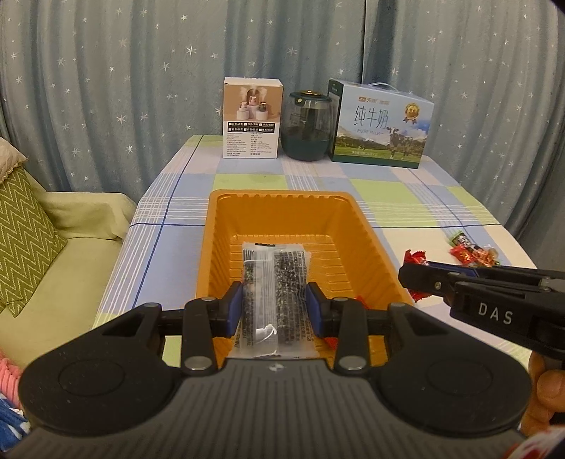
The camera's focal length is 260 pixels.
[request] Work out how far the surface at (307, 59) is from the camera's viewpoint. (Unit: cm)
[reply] 71.8 cm
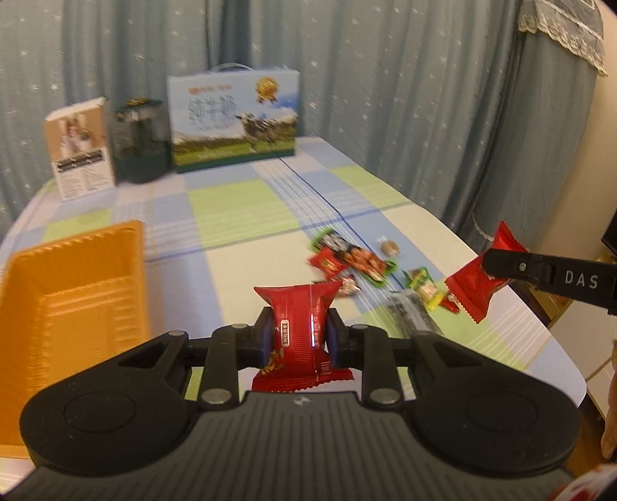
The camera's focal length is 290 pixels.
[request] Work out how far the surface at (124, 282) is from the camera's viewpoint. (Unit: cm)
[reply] 32.1 cm
